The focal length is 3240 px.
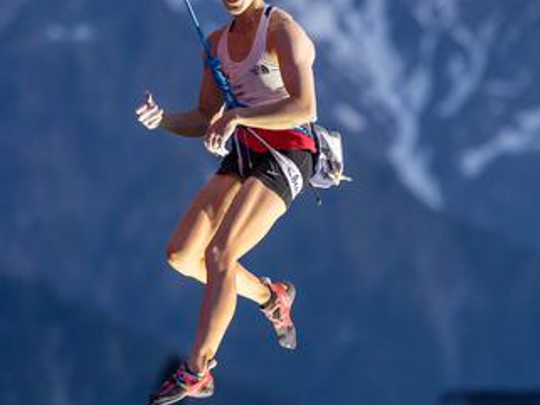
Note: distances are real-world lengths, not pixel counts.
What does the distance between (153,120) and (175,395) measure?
1.99m

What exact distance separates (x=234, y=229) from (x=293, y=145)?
0.89 meters

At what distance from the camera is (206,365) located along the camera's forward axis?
23.6 metres

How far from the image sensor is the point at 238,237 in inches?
910

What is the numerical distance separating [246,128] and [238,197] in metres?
0.50

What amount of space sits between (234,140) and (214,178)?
0.35 metres

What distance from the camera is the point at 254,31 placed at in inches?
913

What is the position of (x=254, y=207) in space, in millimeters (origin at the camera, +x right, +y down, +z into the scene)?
(-108, 36, 23141)

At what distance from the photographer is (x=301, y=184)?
23410mm

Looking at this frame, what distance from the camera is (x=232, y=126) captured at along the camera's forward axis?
22527 millimetres

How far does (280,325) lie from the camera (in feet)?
79.9

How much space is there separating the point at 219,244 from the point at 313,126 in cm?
118

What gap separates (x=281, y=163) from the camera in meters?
23.3

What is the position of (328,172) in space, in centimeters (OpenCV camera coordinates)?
(43, -22, 2365)

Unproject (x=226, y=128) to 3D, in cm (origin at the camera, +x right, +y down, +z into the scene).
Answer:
(-30, -51, 2251)

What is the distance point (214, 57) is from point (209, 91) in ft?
2.47

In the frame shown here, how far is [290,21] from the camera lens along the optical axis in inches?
909

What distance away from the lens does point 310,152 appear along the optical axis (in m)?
23.6
